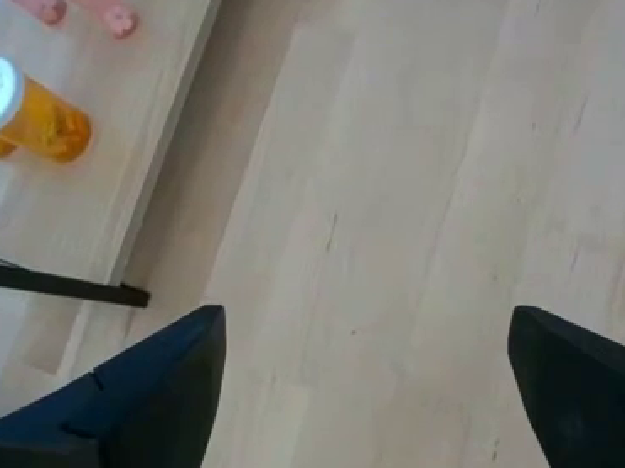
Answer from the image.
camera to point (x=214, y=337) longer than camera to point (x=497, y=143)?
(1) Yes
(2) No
2
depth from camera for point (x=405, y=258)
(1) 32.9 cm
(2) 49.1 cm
1
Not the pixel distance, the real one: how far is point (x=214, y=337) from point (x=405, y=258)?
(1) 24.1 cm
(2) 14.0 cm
1
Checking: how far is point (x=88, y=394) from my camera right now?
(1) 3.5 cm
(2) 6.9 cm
2
